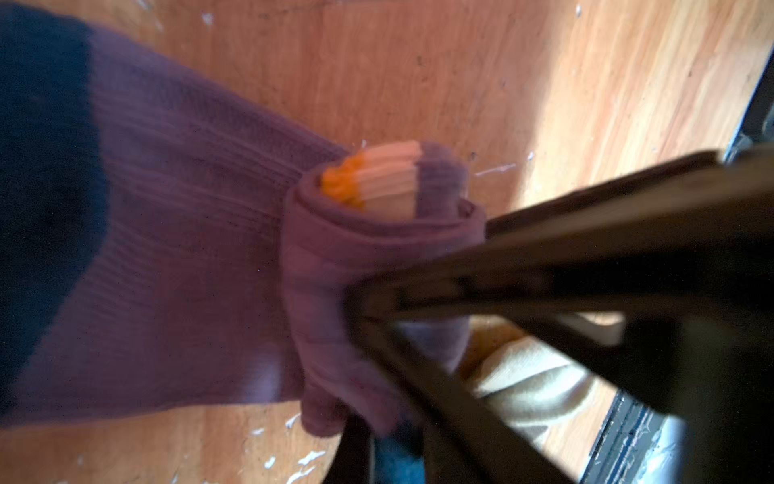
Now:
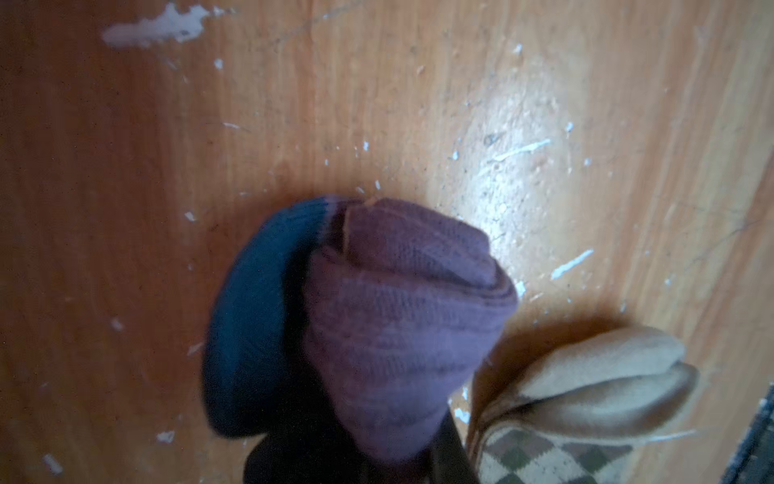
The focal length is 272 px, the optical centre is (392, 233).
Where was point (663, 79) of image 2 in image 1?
[592, 130]
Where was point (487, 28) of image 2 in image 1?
[482, 57]
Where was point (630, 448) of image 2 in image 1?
[547, 427]
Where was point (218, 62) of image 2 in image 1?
[207, 16]
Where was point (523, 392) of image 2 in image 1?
[481, 387]
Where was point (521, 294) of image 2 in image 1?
hidden
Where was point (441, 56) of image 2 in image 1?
[442, 72]
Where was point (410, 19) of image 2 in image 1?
[420, 30]
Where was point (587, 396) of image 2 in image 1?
[530, 385]
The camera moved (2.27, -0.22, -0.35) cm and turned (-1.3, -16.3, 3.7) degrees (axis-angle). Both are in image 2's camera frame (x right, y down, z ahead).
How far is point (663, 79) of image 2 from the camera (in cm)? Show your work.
Same point in image 1: (592, 130)
Lens distortion: small, but non-square pixels can throw off triangulation
Depth ≈ 9.6 cm
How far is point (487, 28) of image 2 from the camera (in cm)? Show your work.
Same point in image 1: (482, 57)
Lens distortion: small, but non-square pixels can throw off triangulation
Depth ≈ 8.4 cm
